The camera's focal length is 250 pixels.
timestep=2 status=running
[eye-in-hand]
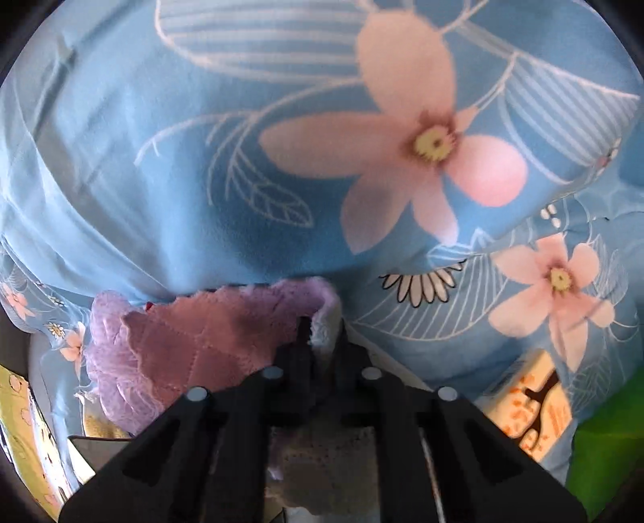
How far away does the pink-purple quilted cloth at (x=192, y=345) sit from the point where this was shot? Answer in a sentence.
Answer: The pink-purple quilted cloth at (x=192, y=345) sits about 10.7cm away.
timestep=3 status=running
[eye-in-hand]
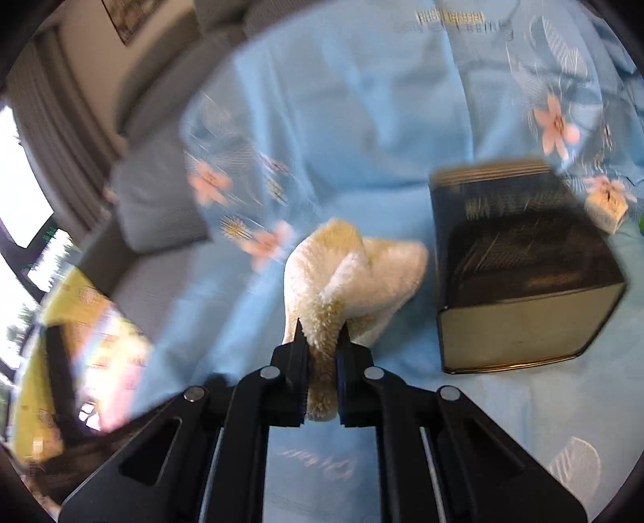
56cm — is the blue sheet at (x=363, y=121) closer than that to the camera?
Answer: Yes
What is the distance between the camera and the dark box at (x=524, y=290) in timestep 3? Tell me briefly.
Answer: Approximately 8.3cm.
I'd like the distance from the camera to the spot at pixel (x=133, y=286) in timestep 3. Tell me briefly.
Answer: Maybe 54.1cm.
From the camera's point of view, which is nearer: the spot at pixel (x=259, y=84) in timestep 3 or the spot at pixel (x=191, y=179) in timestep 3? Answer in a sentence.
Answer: The closer one is the spot at pixel (x=259, y=84) in timestep 3.
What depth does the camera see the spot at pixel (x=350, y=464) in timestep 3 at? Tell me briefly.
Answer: Close to 13.2cm.
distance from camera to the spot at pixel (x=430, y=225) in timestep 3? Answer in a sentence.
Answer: I'd estimate 26.7cm.
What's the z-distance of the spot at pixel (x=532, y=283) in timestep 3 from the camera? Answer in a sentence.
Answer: The camera is 8.3cm from the spot at pixel (x=532, y=283) in timestep 3.
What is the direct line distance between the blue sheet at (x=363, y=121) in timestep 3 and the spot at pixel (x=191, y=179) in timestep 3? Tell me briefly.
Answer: Somewhere around 32.9cm.
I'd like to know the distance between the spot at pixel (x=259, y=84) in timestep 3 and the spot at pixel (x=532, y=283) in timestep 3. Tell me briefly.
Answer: About 42.2cm apart.
